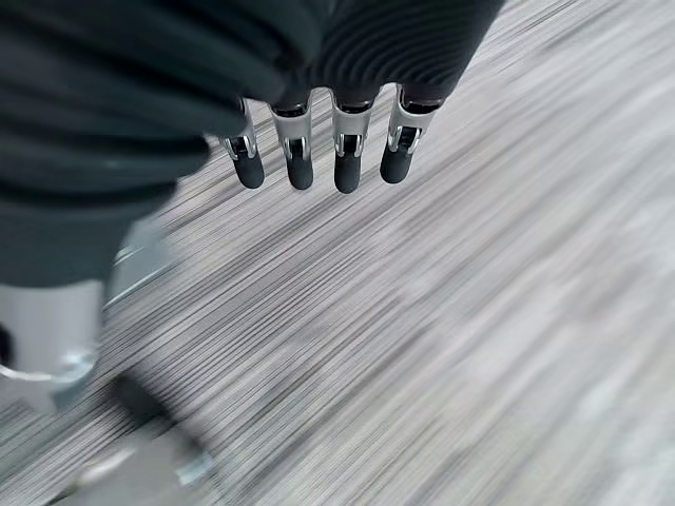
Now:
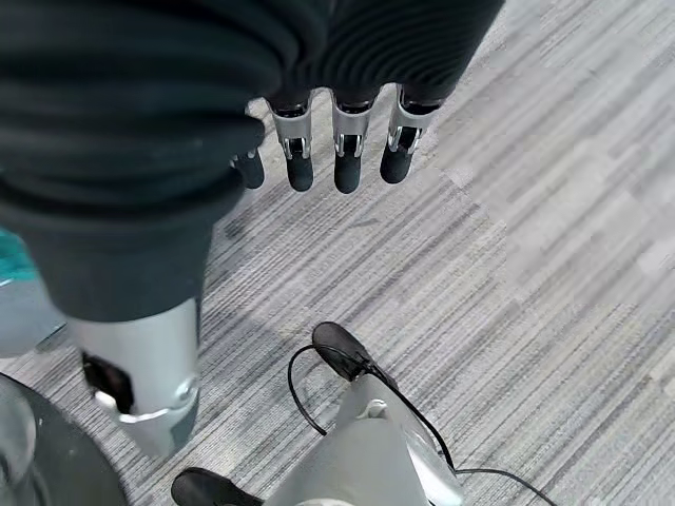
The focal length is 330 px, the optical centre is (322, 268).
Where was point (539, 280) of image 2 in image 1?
[491, 426]
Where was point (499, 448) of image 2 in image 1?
out of view
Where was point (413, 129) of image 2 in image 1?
on the gripper
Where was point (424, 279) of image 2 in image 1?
[371, 414]
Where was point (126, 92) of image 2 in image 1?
on the gripper
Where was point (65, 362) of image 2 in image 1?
out of view
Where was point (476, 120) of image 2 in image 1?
[441, 240]
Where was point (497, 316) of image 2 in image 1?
[445, 465]
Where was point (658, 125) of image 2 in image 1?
[610, 272]
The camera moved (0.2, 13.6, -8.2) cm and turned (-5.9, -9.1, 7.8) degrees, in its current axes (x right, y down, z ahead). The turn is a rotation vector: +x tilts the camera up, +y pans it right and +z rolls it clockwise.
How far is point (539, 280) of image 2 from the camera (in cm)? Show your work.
Match in image 1: (491, 426)
Lens distortion: small
Without the rotation = (491, 426) rotated by (5.9, 9.1, -7.8) degrees = (574, 371)
Parallax in y = 371 - 280 = 91 px
Pixels from centre = 371 - 268 = 103 px
Depth = (focal length * move down - pixels from centre * move ahead) / parallax = (330 * 13.6 - 103 * (-8.2)) / 91 = (4488 - (-844.6)) / 91 = 5332.6 / 91 = 58.6 cm
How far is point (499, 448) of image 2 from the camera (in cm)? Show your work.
Match in image 1: out of view, so can't triangulate
Depth by eye ~ 56.0 cm
